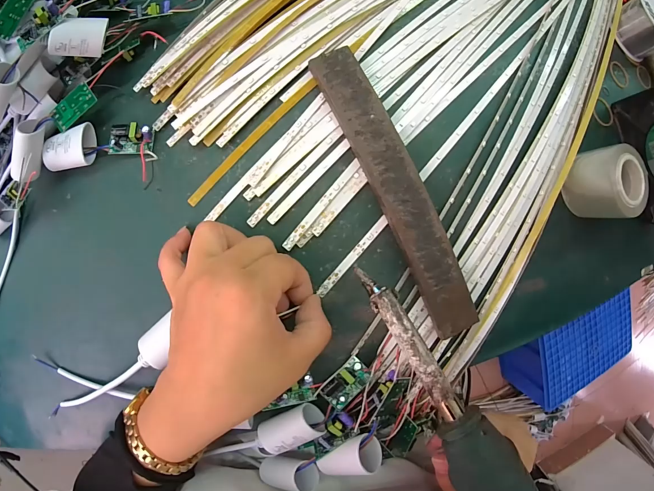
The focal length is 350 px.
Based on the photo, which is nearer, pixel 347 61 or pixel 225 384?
pixel 225 384

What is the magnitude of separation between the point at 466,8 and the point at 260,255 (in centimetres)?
25.9

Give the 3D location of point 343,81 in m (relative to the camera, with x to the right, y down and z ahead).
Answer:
(0.012, -0.107, 0.209)

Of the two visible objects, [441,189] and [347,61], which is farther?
[441,189]

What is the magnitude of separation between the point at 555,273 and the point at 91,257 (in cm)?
37.4

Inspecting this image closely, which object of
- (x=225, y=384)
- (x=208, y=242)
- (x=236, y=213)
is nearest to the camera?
(x=225, y=384)

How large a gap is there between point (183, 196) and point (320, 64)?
13.1 centimetres

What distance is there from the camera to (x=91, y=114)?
0.725 ft

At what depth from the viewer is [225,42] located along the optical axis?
0.209 meters

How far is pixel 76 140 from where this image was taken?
196 mm

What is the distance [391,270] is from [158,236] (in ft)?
0.545

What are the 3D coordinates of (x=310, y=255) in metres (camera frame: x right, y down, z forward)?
(-0.011, 0.007, 0.233)

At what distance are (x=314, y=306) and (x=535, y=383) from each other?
90.8 cm

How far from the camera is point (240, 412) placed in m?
0.166

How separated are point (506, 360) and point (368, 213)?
99.5 centimetres

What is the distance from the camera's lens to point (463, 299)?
0.217 meters

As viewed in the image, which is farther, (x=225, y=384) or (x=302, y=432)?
(x=302, y=432)

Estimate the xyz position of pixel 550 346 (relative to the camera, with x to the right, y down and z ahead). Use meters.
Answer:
(0.589, 0.259, 0.747)

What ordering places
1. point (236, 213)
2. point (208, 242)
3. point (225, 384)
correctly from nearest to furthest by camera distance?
1. point (225, 384)
2. point (208, 242)
3. point (236, 213)

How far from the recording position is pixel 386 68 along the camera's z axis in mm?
226

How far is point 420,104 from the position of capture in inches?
9.02

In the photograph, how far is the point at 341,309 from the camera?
0.238 metres

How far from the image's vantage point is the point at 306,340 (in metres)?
0.194
